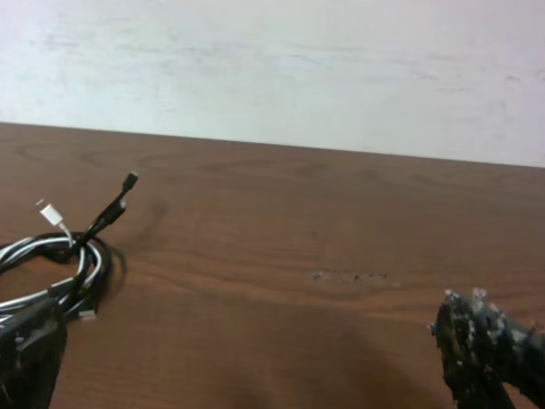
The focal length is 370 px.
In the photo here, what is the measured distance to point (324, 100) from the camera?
56.8 centimetres

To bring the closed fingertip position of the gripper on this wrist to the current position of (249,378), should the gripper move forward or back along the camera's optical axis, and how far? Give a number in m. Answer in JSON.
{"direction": "forward", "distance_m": 0.165}

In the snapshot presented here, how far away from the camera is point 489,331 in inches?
3.08

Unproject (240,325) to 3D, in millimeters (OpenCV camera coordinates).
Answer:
(-27, 98, 298)

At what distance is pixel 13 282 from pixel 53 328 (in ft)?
0.979

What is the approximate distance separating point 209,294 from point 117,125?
0.423 m

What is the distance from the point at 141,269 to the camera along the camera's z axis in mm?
343

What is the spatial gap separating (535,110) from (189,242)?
525 millimetres

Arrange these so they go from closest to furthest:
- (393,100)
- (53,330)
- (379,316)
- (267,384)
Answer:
1. (53,330)
2. (267,384)
3. (379,316)
4. (393,100)

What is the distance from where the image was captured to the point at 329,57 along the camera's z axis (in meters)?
0.536

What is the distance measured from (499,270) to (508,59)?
1.038 ft

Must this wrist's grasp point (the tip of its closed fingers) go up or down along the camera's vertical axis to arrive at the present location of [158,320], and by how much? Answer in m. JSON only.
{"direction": "down", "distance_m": 0.061}

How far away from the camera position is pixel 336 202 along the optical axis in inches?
18.51

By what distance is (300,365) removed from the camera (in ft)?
0.892

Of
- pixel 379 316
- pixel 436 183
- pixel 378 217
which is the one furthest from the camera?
pixel 436 183

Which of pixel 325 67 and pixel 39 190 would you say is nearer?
pixel 39 190

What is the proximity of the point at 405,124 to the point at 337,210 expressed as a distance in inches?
8.60

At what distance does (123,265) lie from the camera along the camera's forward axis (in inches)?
13.61

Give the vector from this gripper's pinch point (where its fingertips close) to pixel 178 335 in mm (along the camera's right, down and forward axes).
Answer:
(-66, 69, 190)

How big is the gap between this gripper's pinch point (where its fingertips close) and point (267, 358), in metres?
0.197

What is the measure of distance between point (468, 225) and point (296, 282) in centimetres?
23.2

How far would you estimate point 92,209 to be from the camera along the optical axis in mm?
420

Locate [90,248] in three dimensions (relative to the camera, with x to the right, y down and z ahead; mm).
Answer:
(-169, 41, 329)

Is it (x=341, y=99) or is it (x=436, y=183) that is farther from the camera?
(x=341, y=99)

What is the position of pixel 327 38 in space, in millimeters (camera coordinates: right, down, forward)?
(77, -234, 523)

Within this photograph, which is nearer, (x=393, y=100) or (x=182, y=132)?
(x=393, y=100)

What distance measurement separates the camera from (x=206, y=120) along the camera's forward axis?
0.599m
